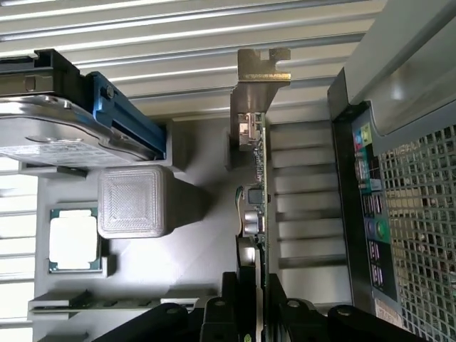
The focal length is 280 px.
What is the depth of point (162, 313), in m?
0.10
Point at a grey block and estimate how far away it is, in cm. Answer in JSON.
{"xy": [132, 201], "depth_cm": 11.0}
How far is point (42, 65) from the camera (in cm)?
11.0
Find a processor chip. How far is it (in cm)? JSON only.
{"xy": [72, 238], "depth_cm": 23.9}
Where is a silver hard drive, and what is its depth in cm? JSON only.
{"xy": [57, 135], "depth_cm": 14.4}
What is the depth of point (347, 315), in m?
0.10
